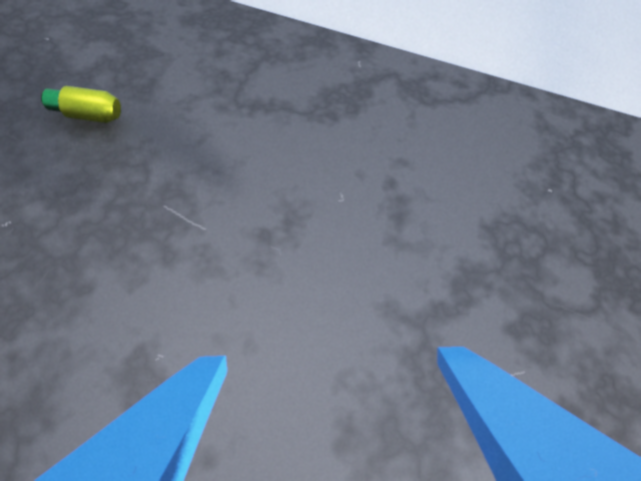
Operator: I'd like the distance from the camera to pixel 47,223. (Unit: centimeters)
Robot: Approximately 24.0 centimeters
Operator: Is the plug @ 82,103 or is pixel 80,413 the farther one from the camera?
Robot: The plug @ 82,103
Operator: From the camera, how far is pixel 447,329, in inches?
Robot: Approximately 9.1 inches
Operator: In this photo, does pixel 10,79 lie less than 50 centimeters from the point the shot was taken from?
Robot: Yep
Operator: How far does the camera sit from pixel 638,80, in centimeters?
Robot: Approximately 139.9 centimeters
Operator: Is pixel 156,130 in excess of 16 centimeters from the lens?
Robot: Yep
